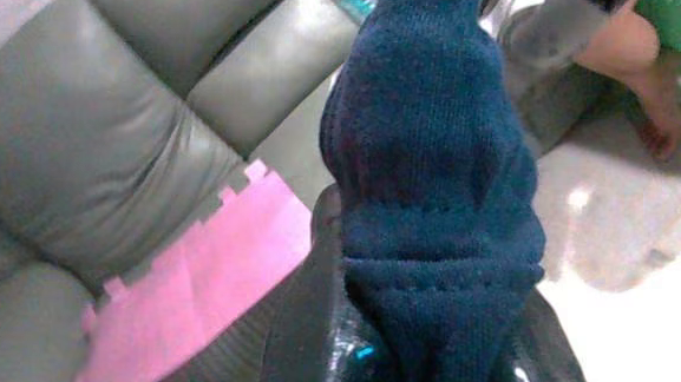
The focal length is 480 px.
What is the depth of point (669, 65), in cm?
99.6
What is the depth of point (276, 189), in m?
1.03
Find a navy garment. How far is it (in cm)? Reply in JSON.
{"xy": [429, 160], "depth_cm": 6.0}
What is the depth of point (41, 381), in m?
0.88
